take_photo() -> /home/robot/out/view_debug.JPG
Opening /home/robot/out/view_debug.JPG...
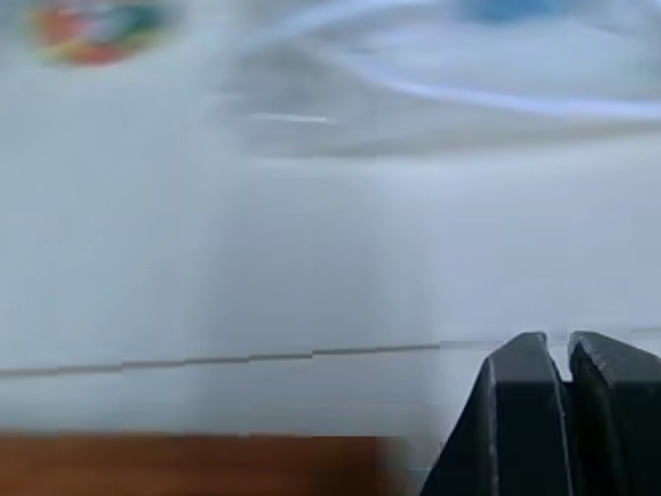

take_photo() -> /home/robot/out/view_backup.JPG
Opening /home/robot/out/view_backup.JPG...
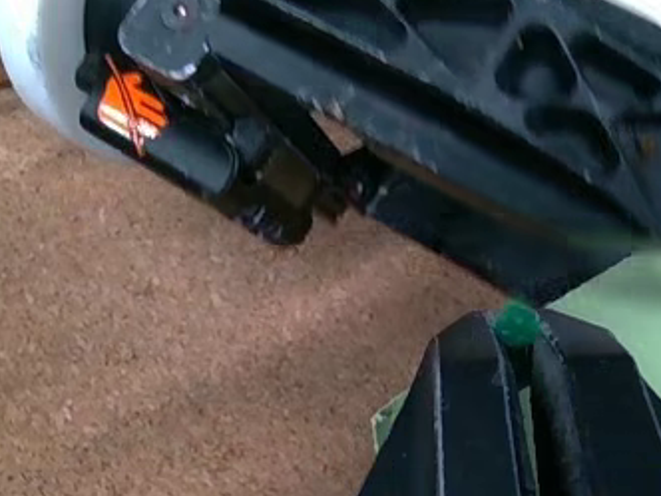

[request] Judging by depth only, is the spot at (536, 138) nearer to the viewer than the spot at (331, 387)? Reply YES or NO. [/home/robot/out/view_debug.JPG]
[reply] NO
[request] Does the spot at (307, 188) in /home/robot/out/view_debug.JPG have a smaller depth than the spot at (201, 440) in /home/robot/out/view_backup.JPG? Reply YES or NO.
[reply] NO
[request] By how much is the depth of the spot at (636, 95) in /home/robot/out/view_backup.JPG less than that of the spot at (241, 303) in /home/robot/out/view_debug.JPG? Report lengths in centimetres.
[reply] 15 cm
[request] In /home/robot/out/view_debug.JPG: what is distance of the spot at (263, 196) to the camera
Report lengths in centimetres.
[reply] 28 cm
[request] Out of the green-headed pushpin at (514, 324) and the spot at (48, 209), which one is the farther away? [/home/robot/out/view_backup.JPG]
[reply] the spot at (48, 209)
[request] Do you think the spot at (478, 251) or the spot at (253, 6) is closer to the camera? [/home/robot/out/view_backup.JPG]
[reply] the spot at (253, 6)
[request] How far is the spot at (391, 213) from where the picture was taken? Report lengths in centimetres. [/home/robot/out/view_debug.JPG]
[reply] 27 cm
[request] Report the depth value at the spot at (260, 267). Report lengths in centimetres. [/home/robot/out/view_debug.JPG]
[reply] 26 cm
